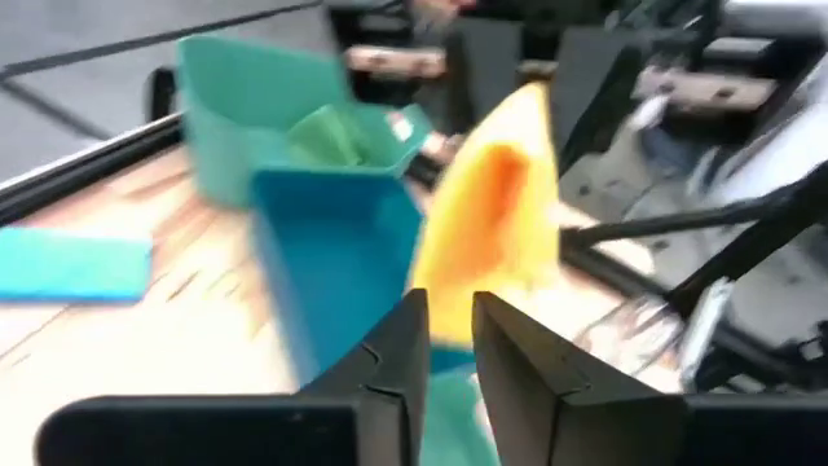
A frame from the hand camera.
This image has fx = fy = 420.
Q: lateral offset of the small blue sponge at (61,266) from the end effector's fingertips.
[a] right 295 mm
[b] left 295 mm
[b] left 295 mm
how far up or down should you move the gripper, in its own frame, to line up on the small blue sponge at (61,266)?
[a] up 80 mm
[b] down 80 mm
[b] down 80 mm
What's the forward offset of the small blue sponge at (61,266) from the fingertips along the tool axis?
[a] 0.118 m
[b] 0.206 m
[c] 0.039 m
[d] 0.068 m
[b] 0.206 m
